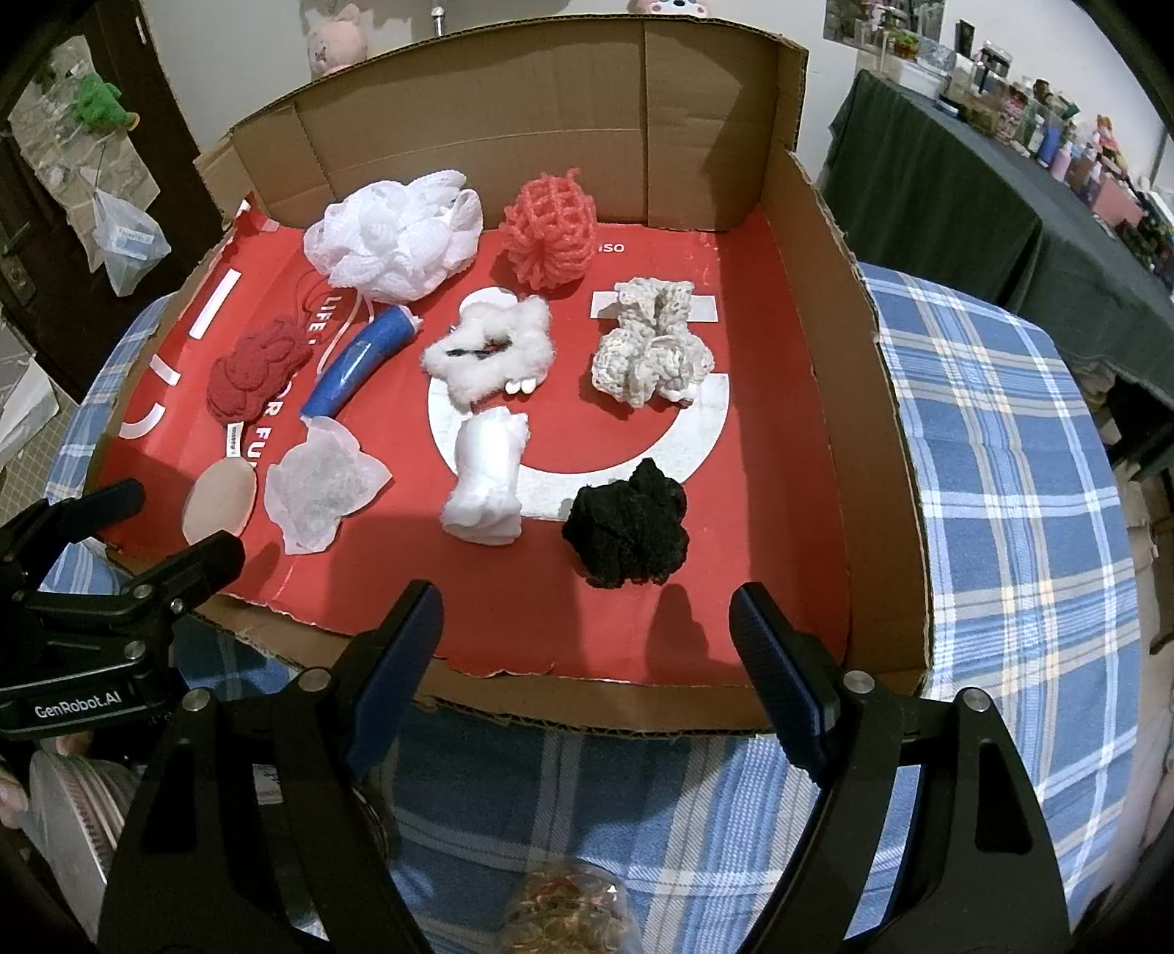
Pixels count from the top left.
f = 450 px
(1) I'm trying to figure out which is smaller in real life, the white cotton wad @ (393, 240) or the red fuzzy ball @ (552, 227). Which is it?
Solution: the red fuzzy ball
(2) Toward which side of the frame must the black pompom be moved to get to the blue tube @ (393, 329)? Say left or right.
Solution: left
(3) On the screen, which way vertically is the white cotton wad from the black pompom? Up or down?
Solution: up
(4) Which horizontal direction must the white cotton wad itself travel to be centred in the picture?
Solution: right
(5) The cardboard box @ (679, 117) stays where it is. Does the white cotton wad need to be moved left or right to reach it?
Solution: right
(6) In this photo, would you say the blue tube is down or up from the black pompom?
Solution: up
